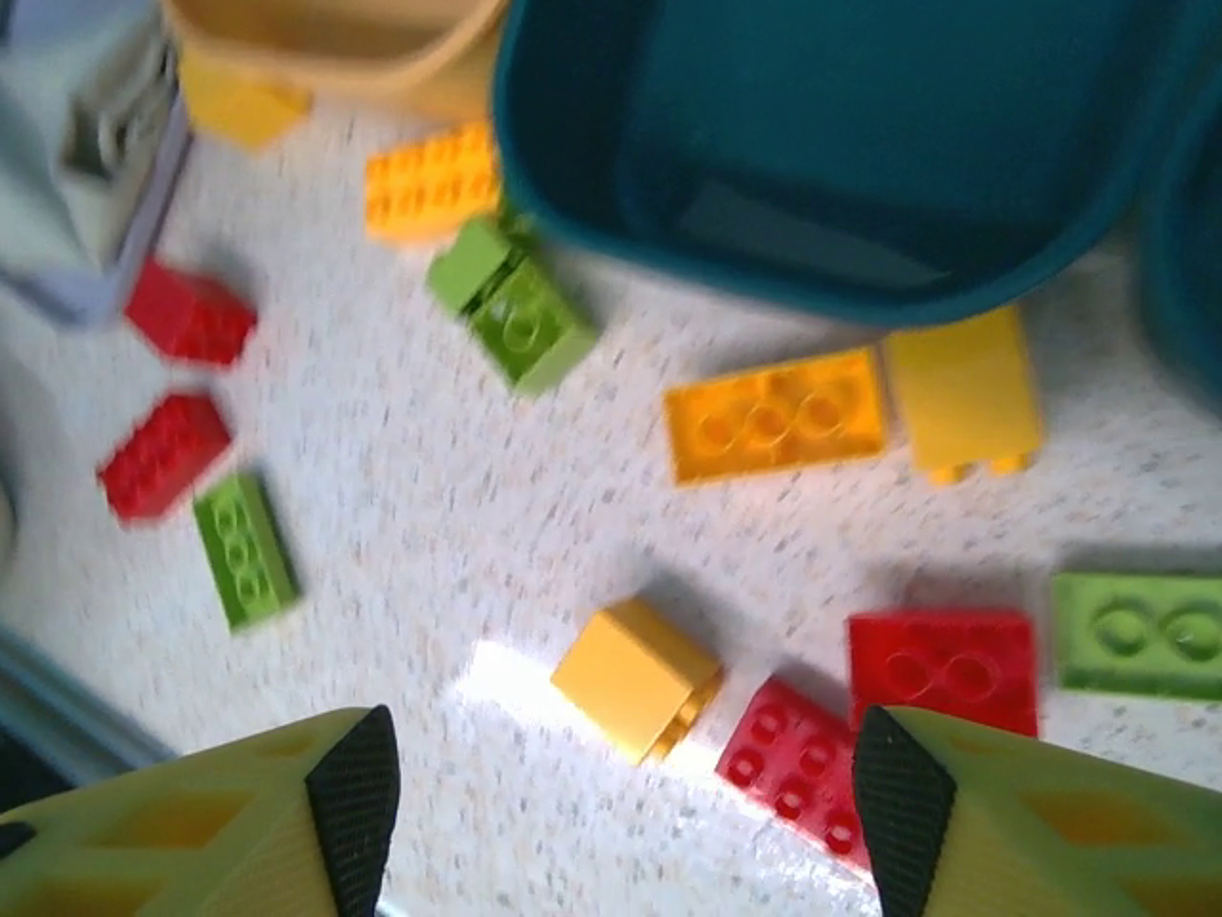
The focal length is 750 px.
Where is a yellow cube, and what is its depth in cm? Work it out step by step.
Location: (636, 677)
Endpoints: (580, 633), (696, 723)
Size in the image = √((696 − 580)² + (723 − 633)²) = 147 px
Real size ≈ 4.5 cm
Depth = focal length × real size / size in the image = 750 × 4.5 / 147 = 23.0 cm
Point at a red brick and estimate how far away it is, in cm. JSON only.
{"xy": [793, 759], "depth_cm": 22.0}
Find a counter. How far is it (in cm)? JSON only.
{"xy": [478, 497], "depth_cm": 28.7}
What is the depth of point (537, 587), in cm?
27.6
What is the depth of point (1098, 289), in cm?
20.8
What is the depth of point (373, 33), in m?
0.309
